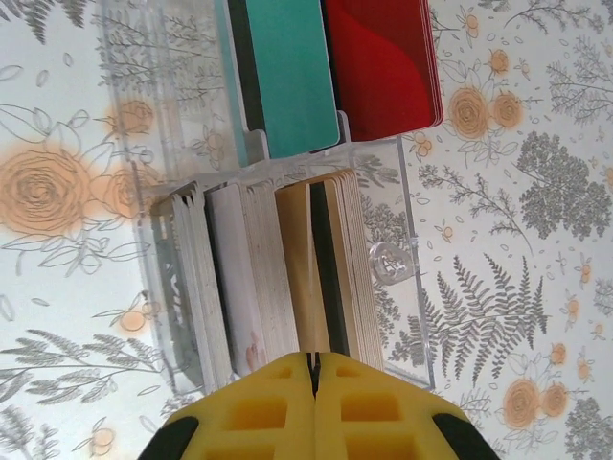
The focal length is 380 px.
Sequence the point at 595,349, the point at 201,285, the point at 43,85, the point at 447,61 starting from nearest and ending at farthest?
the point at 201,285, the point at 43,85, the point at 447,61, the point at 595,349

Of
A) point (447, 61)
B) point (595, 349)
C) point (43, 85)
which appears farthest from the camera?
point (595, 349)

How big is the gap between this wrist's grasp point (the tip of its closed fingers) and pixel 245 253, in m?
0.062

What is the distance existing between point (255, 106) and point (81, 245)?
0.115 metres

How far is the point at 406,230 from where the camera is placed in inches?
10.34

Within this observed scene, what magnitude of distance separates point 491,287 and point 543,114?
0.516ft

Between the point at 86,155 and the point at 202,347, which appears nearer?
the point at 202,347

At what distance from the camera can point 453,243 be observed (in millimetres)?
278

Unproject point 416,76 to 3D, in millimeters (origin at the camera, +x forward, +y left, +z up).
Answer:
(132, -38, 55)

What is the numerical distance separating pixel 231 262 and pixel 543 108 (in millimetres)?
310

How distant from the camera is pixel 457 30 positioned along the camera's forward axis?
0.282 m

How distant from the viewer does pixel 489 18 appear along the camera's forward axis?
11.63 inches

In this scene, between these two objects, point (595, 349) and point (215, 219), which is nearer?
point (215, 219)

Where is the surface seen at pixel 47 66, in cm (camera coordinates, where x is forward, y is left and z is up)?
(18.2, 12.9, 8.0)

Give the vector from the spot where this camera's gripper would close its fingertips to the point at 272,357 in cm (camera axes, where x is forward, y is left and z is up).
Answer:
(5.1, 1.5, -1.4)

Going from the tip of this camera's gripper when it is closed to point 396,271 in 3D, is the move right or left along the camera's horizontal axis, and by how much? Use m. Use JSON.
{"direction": "right", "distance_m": 0.059}

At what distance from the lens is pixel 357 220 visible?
137mm

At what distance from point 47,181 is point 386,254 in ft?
0.657

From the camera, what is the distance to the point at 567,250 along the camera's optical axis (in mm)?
327

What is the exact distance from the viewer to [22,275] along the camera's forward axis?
0.178m

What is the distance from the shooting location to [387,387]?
0.237 feet

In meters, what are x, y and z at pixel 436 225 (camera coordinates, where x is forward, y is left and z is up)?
(0.272, -0.093, 0.003)

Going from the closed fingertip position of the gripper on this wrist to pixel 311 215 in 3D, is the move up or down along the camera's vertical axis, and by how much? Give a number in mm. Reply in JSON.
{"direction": "up", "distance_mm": 41}

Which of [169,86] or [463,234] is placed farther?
[463,234]

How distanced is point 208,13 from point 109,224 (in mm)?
131

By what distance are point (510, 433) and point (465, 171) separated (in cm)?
21.4

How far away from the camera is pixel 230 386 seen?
74 millimetres
